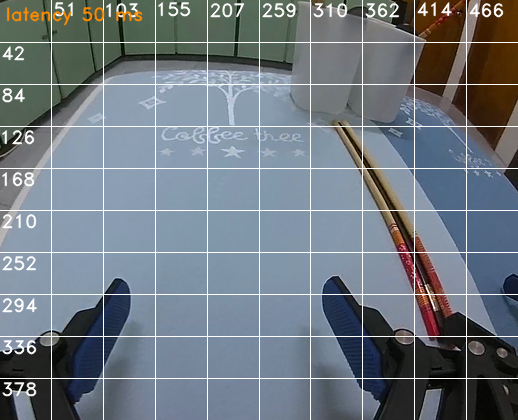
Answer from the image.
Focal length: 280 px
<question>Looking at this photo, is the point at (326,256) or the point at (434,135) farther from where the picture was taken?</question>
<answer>The point at (434,135)</answer>
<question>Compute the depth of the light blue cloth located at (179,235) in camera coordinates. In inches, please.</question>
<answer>6.6 in</answer>
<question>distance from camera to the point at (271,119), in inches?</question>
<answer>11.1 in</answer>
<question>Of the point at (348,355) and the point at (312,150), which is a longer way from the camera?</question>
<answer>The point at (312,150)</answer>
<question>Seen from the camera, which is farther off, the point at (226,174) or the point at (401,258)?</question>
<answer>The point at (226,174)</answer>
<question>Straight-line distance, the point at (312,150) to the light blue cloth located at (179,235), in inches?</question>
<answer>5.7 in</answer>
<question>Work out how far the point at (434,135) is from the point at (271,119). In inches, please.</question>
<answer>9.4 in</answer>
